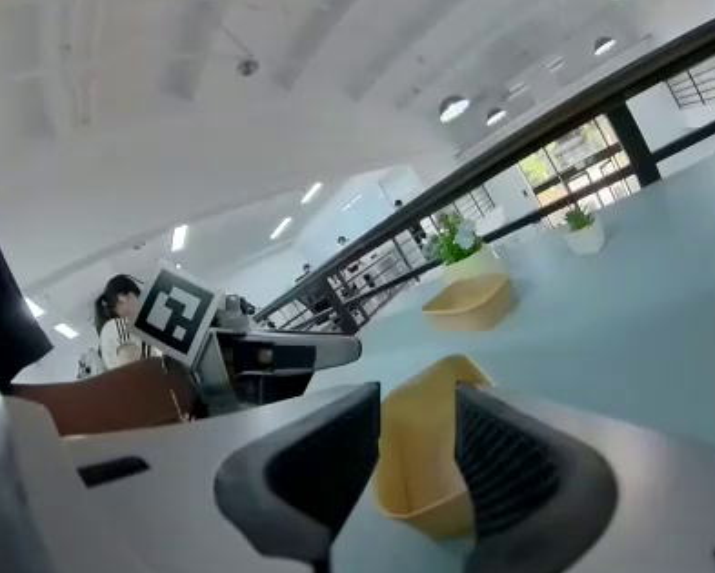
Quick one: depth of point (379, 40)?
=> about 306.9 centimeters
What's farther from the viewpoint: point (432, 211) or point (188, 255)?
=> point (188, 255)
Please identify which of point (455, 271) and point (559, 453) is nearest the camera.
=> point (559, 453)
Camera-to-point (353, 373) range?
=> about 55.7 centimeters
